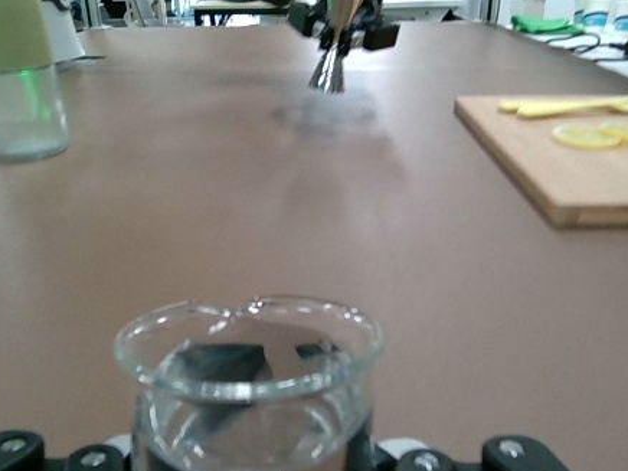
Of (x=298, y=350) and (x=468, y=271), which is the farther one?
(x=468, y=271)

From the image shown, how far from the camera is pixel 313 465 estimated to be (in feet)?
0.377

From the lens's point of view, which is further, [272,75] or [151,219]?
[272,75]

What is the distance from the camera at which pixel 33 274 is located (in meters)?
0.333

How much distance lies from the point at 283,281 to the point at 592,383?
163mm

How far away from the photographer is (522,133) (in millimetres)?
523

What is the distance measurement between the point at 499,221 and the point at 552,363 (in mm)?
153

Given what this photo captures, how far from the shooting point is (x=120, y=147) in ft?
1.827

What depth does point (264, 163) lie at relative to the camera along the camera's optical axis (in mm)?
504

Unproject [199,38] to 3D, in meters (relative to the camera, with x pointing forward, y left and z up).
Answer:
(1.350, 0.283, 0.488)

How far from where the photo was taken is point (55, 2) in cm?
96.0

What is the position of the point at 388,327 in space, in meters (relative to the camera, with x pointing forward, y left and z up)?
(0.280, -0.037, -0.046)

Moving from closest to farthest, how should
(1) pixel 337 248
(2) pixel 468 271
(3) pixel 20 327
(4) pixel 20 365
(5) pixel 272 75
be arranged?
(4) pixel 20 365
(3) pixel 20 327
(2) pixel 468 271
(1) pixel 337 248
(5) pixel 272 75

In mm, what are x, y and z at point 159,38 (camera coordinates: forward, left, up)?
(1392, 395, 504)

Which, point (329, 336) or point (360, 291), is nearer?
point (329, 336)

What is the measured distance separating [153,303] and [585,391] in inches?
8.43

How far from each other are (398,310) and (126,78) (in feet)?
2.461

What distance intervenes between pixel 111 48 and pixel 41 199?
0.922 m

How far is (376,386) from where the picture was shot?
24.3 centimetres

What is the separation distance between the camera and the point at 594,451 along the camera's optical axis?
0.210 metres

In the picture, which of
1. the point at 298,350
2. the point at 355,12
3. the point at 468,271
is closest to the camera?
the point at 298,350

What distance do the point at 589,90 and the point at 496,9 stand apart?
0.933 m

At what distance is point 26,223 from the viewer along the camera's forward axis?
396 mm
